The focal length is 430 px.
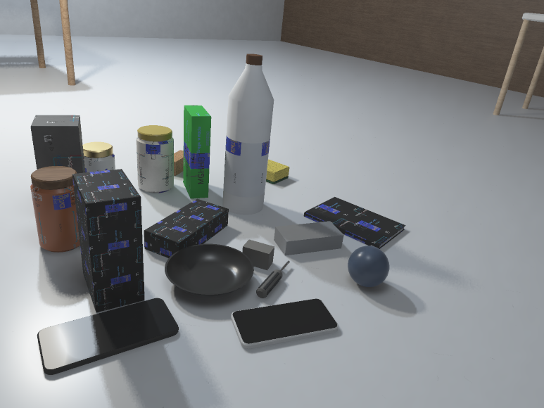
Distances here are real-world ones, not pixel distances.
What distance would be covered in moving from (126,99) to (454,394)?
150.5cm

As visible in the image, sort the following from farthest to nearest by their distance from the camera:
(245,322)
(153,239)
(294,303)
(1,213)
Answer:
(1,213), (153,239), (294,303), (245,322)

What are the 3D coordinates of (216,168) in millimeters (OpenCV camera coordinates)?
(-143, -91, 1107)

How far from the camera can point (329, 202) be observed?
0.965 metres

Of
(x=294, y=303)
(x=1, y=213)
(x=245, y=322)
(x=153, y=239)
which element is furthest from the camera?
(x=1, y=213)

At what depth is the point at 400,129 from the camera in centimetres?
165.2

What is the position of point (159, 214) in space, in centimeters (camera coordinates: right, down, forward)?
(-22.4, 2.2, 85.6)

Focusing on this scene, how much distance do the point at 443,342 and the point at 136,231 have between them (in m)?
0.452

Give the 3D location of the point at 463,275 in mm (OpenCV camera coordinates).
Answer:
(342, 128, 766)

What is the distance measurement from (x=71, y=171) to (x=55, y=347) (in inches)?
11.31

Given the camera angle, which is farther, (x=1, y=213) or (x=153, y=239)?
(x=1, y=213)

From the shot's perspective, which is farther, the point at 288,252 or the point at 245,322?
the point at 288,252

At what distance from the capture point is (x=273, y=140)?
4.494 ft

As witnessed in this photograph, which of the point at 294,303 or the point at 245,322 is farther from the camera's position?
the point at 294,303

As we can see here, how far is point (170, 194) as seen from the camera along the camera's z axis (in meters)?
0.944

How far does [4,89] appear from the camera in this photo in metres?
1.595

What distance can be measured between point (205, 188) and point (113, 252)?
388 mm

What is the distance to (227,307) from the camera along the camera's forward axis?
627 millimetres

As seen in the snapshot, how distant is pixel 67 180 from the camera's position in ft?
2.185

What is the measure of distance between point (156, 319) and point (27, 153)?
728mm

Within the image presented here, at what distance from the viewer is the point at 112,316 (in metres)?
0.576

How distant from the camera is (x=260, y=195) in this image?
2.931 feet

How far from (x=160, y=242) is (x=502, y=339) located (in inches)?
21.49
